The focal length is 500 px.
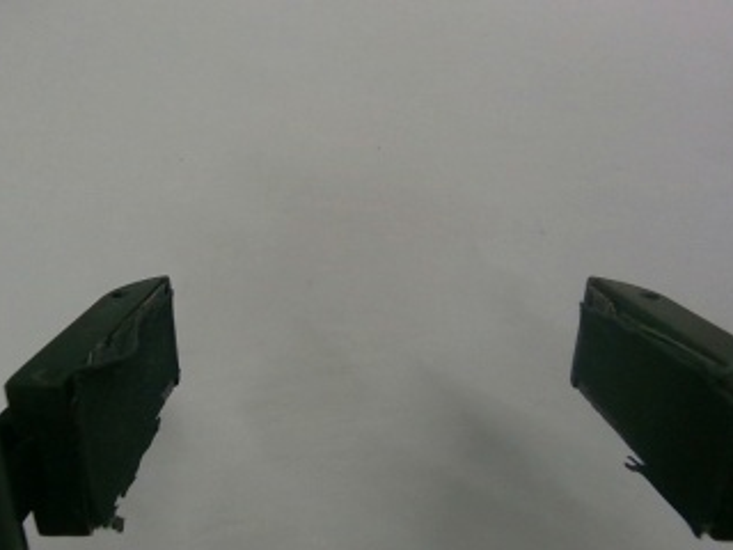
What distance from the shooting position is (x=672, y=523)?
0.383ft

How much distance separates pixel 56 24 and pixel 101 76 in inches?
1.62

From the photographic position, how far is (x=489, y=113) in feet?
0.611

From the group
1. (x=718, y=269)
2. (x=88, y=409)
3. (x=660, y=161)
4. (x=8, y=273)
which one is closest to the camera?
(x=88, y=409)

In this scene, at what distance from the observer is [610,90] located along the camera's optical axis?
7.98 inches

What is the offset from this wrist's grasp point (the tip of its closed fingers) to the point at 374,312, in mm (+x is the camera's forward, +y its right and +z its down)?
(24, 1, 4)

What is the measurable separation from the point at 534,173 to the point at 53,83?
17.3cm

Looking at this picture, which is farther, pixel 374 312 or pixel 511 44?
pixel 511 44

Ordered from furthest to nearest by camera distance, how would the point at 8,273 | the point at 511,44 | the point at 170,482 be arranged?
the point at 511,44
the point at 8,273
the point at 170,482

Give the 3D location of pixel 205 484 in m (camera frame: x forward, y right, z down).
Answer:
(0.108, -0.036, 0.047)

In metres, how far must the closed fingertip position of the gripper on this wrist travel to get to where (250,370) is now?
0.036

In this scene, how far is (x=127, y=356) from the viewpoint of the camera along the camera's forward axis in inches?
2.79

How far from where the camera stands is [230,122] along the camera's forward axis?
16.9cm

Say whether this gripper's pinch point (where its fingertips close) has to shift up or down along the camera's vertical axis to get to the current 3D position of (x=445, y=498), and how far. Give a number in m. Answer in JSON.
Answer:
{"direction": "down", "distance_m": 0.044}

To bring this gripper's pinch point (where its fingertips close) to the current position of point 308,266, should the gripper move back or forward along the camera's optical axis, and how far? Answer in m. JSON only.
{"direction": "forward", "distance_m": 0.029}

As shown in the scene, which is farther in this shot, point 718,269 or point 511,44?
point 511,44

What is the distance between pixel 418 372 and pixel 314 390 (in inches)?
1.05

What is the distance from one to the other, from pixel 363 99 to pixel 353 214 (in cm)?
5.4

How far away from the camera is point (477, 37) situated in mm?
212

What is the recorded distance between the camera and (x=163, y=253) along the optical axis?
139 millimetres

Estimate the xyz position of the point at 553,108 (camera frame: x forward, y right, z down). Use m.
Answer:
(0.192, 0.070, -0.063)

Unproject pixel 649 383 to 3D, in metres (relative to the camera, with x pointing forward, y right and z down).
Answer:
(0.077, 0.042, 0.016)

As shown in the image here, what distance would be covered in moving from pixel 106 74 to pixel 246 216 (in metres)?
0.086

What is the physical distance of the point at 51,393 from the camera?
5.9 cm

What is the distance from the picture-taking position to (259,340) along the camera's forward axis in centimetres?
12.8

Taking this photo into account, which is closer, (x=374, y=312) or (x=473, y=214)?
(x=374, y=312)

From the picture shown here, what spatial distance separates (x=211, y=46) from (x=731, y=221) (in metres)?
0.195
